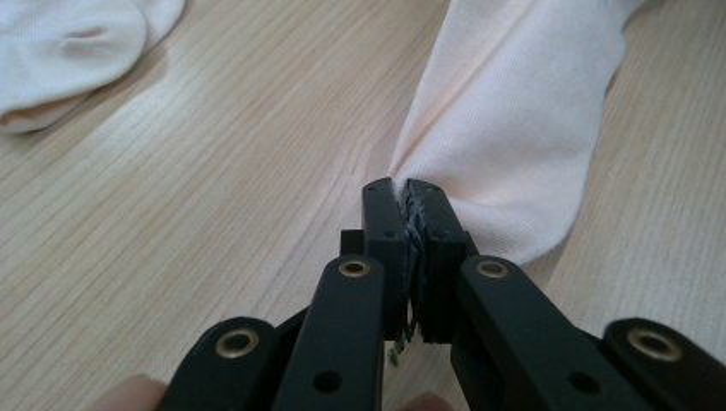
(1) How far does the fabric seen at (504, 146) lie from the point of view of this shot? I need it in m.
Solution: 0.110 m
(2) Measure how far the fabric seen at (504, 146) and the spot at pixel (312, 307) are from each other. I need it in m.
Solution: 0.078 m
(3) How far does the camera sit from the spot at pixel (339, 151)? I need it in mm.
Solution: 134 mm
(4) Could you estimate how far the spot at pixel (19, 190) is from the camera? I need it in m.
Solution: 0.132 m
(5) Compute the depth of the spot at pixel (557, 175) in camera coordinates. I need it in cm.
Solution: 11.1 cm
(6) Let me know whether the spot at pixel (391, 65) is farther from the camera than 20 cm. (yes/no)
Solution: no
